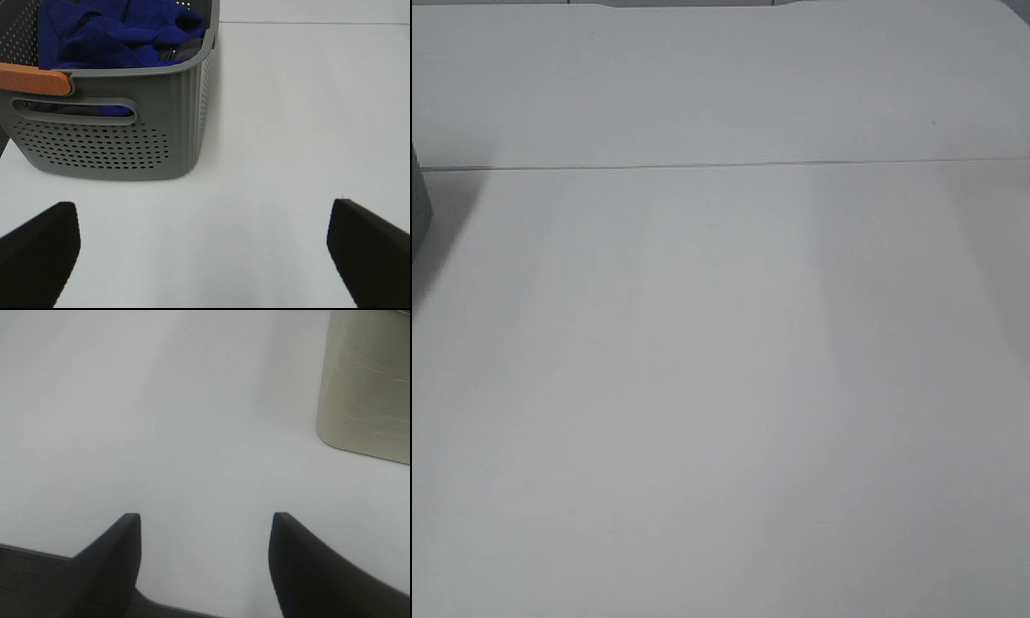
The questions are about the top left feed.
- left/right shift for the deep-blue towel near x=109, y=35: 12 cm to the left
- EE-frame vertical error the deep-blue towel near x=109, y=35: 5 cm up
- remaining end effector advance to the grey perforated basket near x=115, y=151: 24 cm
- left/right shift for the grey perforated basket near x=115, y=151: 10 cm to the left
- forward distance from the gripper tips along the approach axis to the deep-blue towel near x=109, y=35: 32 cm
